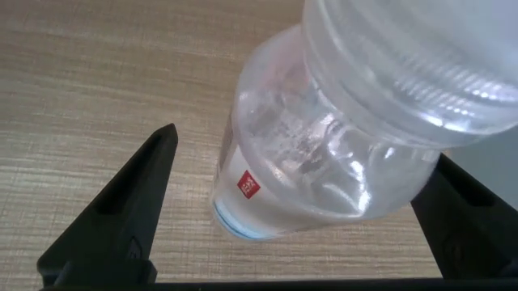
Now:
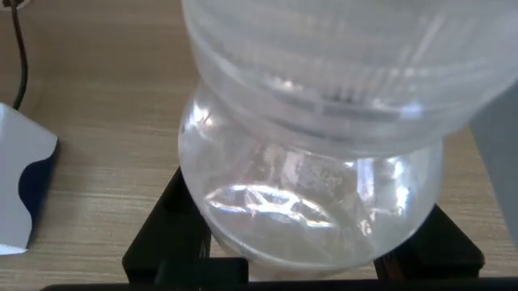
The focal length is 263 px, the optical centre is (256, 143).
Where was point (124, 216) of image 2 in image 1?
[19, 195]
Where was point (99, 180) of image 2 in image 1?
out of view
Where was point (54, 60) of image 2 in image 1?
out of view
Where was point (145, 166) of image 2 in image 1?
[56, 131]
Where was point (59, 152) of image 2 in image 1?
out of view
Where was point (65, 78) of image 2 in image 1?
out of view
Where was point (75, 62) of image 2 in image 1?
out of view
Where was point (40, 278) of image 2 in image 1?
out of view
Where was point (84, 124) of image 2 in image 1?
out of view
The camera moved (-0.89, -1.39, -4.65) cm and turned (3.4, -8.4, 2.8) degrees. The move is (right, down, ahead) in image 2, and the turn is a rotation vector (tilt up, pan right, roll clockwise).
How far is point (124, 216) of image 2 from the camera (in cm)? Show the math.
Match in image 1: (19, 195)
Lens distortion: small
With the camera's turn undone = (19, 195) rotated by (-3.4, 8.4, -2.8) degrees = (81, 214)
Disparity in x = 81 - 124 = -43 px
Pixels from centre = 81 - 256 = -175 px
Depth = (focal length * move right - pixels from centre * move ahead) / disparity = (263 * (-0.89) - (-175) * (-4.65)) / (-43) = (-234.07 - 813.75) / (-43) = -1047.82 / (-43) = 24.4 cm
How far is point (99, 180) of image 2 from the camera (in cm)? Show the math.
Match in image 1: out of view, so can't triangulate
Estimated depth: about 25.4 cm
